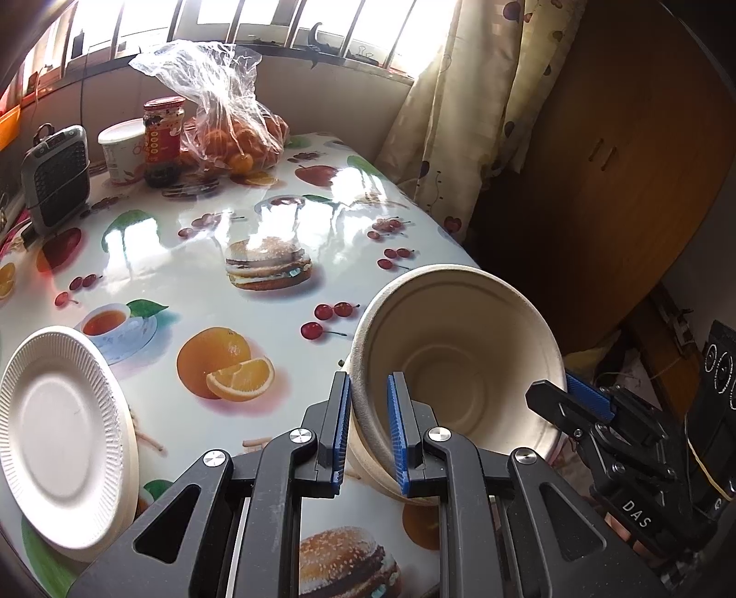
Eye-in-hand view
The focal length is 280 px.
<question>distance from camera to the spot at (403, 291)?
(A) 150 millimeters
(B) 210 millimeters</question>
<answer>(A) 150 millimeters</answer>
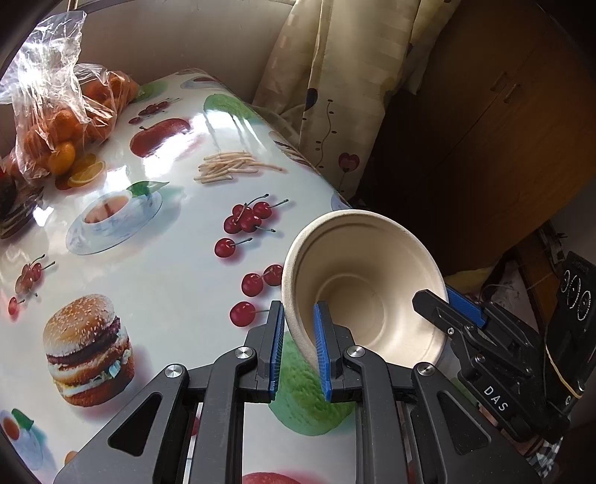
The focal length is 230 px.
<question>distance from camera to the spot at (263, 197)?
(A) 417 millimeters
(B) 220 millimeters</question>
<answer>(B) 220 millimeters</answer>
